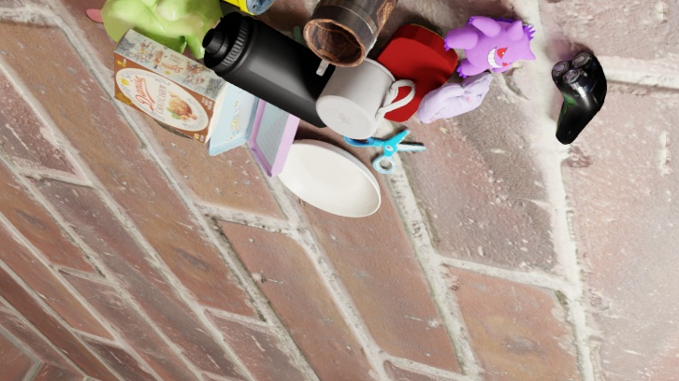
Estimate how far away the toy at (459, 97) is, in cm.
102.8
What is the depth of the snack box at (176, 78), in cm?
114.3
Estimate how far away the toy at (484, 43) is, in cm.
95.5
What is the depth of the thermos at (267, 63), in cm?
108.0
